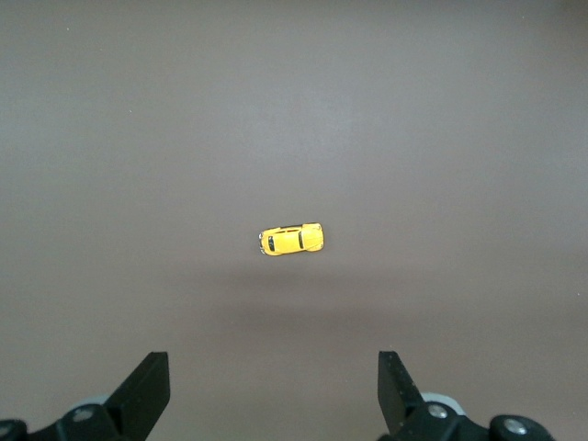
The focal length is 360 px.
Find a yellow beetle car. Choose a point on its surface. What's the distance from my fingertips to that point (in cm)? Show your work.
Where the fingertips would meet: pixel (274, 359), depth ≈ 16.4 cm
Yellow beetle car: pixel (278, 241), depth ≈ 59.3 cm
Forward = object depth - fingertip depth = 59.3 - 16.4 = 42.9 cm
Right of the fingertips ≈ -2.0 cm
Down from the fingertips ≈ -3.5 cm
Straight-line distance = √(forward² + right² + down²) = √(42.9² + (-2.0)² + (-3.5)²) = 43.1 cm
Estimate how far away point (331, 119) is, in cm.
59.8
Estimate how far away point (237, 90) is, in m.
0.60
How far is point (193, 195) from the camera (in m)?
0.62
